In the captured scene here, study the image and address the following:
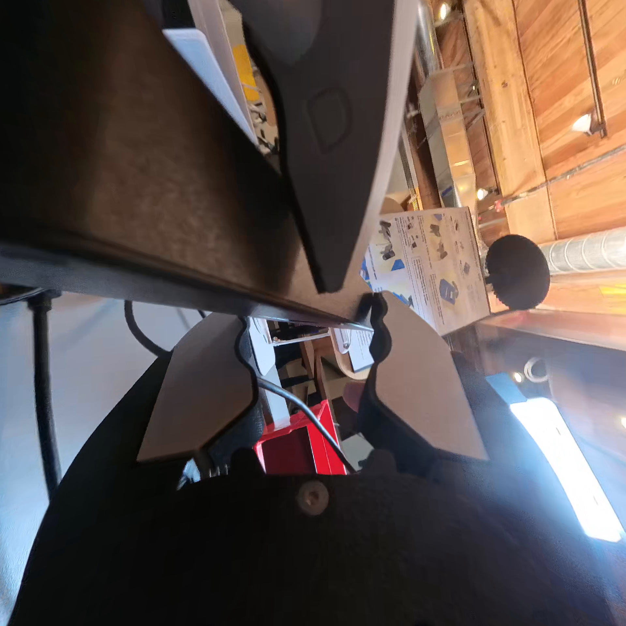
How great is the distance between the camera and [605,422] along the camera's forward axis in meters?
2.68

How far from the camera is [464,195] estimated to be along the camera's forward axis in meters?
2.97

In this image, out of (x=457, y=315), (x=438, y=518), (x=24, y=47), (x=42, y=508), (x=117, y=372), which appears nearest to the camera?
(x=24, y=47)

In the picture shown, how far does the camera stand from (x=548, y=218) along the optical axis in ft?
8.90

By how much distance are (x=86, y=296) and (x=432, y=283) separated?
592mm

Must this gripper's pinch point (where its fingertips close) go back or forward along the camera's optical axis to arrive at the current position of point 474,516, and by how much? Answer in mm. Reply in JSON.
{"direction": "back", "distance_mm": 97}

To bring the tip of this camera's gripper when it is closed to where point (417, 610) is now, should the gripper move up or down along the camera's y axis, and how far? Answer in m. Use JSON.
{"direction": "down", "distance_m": 0.051}

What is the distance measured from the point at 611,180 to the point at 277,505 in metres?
3.43

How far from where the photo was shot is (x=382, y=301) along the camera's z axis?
11.9 cm

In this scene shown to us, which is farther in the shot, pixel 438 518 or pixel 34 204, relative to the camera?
pixel 438 518

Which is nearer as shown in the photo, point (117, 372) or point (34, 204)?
point (34, 204)

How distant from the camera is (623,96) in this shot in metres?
1.97

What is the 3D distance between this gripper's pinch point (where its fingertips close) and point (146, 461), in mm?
102

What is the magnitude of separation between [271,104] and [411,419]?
2.27 metres

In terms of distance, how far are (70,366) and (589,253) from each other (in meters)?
2.51

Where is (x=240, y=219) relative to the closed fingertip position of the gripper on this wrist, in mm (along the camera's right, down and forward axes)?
(-11, -7, -102)

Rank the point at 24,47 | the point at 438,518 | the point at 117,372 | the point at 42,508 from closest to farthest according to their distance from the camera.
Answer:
the point at 24,47 < the point at 438,518 < the point at 42,508 < the point at 117,372

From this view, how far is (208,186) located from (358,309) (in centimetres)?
8.1

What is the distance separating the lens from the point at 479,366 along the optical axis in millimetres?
4243

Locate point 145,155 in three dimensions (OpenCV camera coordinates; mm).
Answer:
(-20, -19, 32)

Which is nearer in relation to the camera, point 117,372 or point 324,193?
point 324,193

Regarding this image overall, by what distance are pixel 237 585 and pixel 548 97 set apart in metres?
3.93

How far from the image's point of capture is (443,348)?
0.300ft

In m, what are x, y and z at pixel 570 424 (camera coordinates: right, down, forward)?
(2.896, 1.258, 2.951)

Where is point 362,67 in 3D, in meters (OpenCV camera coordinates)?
(0.007, -0.033, 0.035)

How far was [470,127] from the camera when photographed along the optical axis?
11.490 feet

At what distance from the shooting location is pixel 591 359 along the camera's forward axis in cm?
268.1
